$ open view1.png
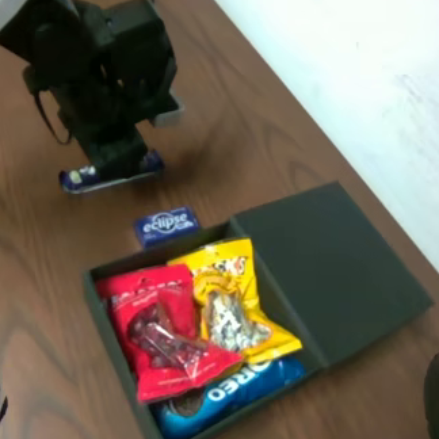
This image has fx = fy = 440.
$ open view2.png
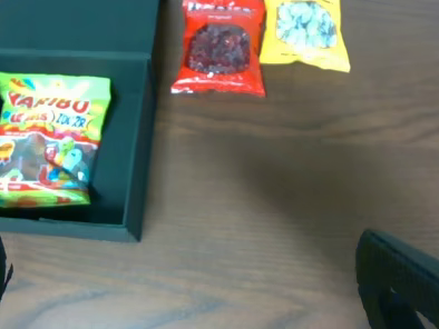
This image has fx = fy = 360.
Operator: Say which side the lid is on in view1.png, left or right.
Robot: right
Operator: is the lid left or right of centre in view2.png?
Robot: left
